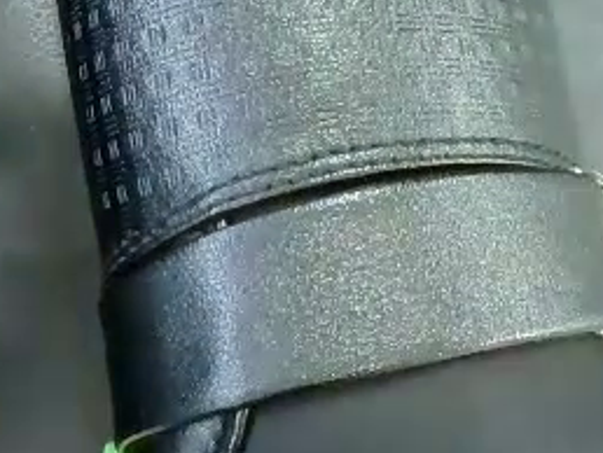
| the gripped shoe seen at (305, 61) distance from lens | 10 cm. |
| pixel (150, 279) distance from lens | 10 cm. |
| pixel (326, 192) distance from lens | 9 cm. |
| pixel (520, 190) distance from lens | 10 cm. |
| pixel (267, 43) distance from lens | 10 cm. |
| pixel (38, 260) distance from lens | 20 cm. |
